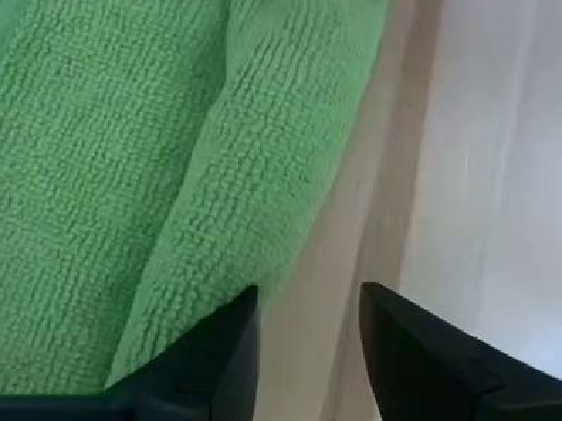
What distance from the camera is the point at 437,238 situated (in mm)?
142

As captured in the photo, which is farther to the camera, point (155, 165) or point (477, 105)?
point (477, 105)

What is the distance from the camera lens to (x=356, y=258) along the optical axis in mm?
135

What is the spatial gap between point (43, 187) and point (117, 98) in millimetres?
30

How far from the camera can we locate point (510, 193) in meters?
0.15

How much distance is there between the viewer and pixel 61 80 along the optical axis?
117mm

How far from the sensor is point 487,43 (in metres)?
0.15

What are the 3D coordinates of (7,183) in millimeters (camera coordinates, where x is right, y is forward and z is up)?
(-67, 110, 7)

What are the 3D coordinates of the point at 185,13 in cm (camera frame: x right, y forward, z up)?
(-2.6, 12.5, 5.3)

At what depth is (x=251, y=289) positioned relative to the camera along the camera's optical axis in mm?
101

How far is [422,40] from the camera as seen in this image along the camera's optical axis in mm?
148

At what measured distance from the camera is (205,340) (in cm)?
7.4

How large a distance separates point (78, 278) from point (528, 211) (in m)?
0.14

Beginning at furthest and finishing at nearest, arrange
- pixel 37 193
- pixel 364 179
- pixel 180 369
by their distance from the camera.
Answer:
pixel 364 179, pixel 37 193, pixel 180 369

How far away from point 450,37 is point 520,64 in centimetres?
2.6

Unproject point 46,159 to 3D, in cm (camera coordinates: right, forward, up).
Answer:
(-5.9, 11.3, 1.3)

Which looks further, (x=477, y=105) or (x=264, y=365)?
(x=477, y=105)

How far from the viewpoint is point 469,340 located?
74 mm

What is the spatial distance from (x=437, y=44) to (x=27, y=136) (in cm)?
12.4

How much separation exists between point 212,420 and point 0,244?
81 mm

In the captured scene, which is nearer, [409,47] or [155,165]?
[155,165]

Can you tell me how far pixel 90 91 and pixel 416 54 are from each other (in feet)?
0.32

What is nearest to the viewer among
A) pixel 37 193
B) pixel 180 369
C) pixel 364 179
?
pixel 180 369
